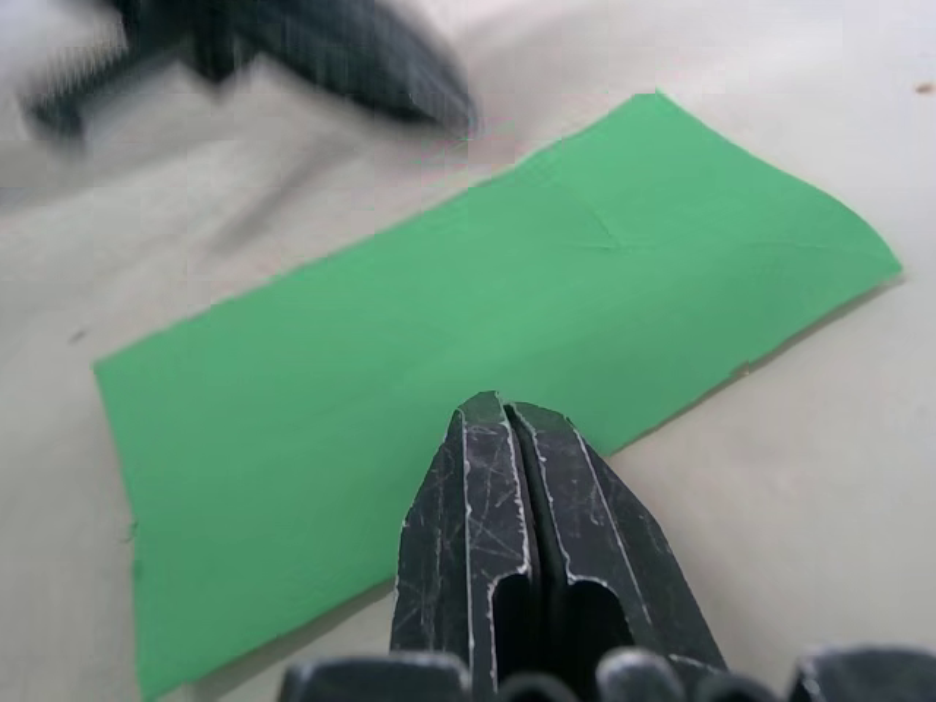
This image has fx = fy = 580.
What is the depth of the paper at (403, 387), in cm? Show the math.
Actual size ≈ 15.7 cm
Edge pixels: (136, 527), (800, 181)
Apparent size = √((800 - 136)² + (527 - 181)²) = 749 px
Distance = focal length × actual size / apparent size = 580 × 15.7 / 749 = 12.2 cm
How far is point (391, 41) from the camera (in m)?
0.13
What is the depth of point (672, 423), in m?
0.11
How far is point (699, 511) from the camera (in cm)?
9.6
